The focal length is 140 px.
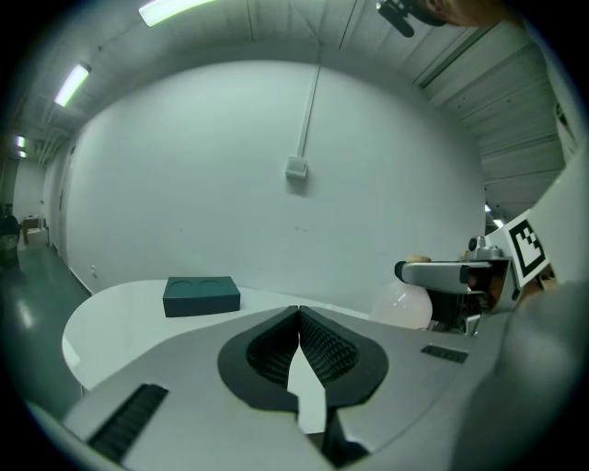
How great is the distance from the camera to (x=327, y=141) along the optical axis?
605mm

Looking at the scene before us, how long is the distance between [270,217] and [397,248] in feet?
2.264

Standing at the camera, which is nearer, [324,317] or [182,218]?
[324,317]

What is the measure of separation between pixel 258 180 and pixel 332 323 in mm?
639

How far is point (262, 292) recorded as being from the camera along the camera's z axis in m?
0.611

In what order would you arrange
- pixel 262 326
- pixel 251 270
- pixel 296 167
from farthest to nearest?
pixel 251 270
pixel 296 167
pixel 262 326

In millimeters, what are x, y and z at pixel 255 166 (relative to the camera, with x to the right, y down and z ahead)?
(-189, -328, 595)

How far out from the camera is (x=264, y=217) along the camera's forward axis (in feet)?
2.012

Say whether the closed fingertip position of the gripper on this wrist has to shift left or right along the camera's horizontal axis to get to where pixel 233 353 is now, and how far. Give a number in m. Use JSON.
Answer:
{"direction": "left", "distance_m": 0.035}

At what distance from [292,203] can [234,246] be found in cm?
33.1

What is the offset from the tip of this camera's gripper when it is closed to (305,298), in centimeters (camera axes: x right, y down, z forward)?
(3.7, 25.2, 53.6)

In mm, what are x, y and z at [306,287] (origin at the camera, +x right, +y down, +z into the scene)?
(53, 247, 645)

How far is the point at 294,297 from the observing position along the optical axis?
623mm

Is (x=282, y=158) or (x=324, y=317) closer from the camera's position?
(x=324, y=317)

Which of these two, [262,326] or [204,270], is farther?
[204,270]

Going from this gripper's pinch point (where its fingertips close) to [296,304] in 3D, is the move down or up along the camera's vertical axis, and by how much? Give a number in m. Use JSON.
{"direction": "down", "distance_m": 0.243}

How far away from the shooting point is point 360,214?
639 mm

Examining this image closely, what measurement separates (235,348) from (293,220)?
584 mm

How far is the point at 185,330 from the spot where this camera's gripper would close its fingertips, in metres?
0.417

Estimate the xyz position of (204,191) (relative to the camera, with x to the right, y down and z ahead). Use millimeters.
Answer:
(-443, -217, 590)

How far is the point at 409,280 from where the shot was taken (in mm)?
124

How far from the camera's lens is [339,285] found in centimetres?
65.5

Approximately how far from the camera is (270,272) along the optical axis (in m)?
0.630

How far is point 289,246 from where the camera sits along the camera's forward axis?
0.628 metres

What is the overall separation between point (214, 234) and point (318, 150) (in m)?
0.641

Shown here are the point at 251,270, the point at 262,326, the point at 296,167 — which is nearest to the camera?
the point at 262,326

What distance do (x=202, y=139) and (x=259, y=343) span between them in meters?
0.906
